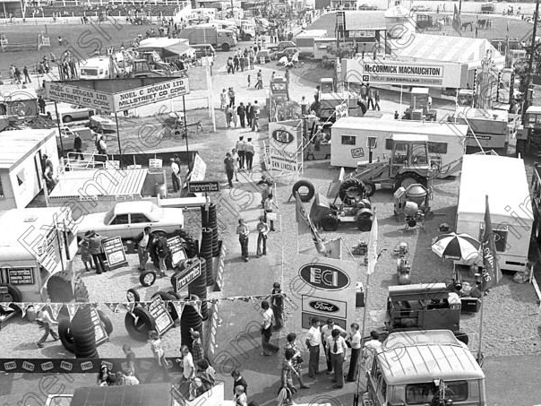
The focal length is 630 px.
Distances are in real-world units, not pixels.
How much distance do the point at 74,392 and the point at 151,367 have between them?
9.59 ft

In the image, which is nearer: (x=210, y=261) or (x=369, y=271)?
(x=369, y=271)

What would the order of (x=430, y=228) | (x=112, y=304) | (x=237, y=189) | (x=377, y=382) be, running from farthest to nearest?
(x=237, y=189), (x=430, y=228), (x=112, y=304), (x=377, y=382)

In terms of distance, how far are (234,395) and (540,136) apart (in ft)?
70.7

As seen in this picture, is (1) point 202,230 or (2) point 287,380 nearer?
(2) point 287,380

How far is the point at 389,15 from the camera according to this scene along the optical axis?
172 feet

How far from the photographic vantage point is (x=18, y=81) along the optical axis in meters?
49.0

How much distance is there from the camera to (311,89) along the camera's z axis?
45.1m

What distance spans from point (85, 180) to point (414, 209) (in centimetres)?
1146

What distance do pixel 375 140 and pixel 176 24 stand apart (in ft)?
184

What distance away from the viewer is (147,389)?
10.4 meters

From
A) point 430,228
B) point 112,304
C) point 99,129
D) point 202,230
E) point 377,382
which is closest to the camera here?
point 377,382

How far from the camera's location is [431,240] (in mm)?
19670

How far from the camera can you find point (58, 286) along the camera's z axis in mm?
15926

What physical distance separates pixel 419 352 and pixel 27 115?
3111cm

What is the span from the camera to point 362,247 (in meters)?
19.1

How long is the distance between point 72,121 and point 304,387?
88.5 ft

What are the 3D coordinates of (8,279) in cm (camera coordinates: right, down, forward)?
(-651, 190, 1613)

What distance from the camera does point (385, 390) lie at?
31.6ft

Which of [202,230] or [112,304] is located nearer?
[112,304]

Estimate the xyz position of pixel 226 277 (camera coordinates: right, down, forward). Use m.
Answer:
(-1.23, 2.07, 17.68)

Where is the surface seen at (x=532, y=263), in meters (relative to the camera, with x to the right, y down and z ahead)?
(7.54, 1.72, 17.82)

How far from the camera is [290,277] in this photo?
57.2ft
